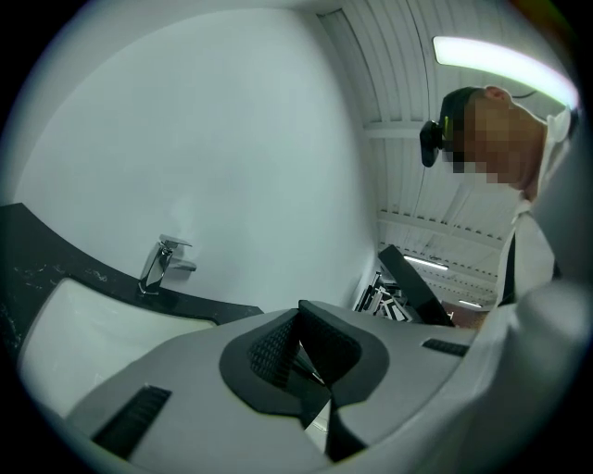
1. I want to know how far the spot at [204, 253] is from the camera. Report lengths in cm. Number only.
42.9
2. Which has the lower depth value, the spot at [371, 334] or the spot at [391, 187]?
spot at [371, 334]
3. need distance the spot at [371, 334] to the spot at [176, 205]
Report lengths in cm. Number only.
50.2
4. Compute the depth of the spot at [184, 229] in camera coordinates. Report lengths in cm. Number only.
36.6
5. Order the spot at [383, 199] and the spot at [353, 168] by distance to the camera: which is closest?
spot at [353, 168]
